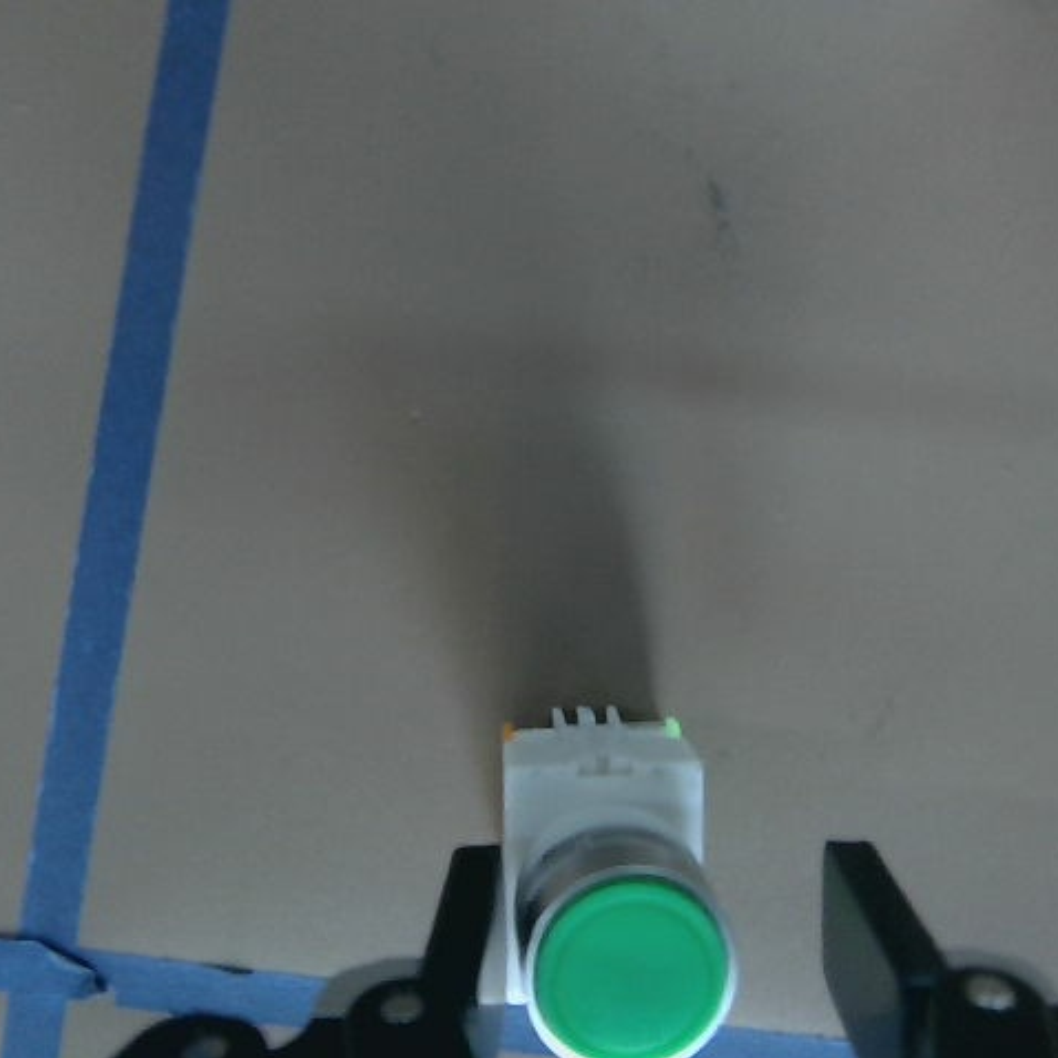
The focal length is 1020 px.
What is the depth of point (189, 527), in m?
0.176
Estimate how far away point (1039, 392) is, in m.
0.191
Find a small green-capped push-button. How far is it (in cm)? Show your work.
Pixel: (631, 979)
Endpoints: (534, 969), (731, 969)
Apparent size = 731 − 534 = 197 px
True size ≈ 2.5 cm
Depth = focal length × true size / apparent size = 1020 × 2.5 / 197 = 12.9 cm
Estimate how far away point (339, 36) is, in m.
0.172
